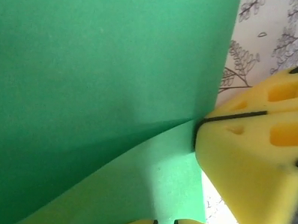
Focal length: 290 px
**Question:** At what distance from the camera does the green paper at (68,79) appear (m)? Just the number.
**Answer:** 0.062

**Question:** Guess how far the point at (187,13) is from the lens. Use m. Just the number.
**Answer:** 0.076

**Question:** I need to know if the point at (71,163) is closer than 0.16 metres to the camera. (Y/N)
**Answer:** Y

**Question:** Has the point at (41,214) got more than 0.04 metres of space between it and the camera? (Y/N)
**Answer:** Y

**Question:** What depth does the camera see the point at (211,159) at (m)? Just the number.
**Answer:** 0.089

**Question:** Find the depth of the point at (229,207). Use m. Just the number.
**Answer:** 0.086

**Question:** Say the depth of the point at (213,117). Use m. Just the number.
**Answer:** 0.092

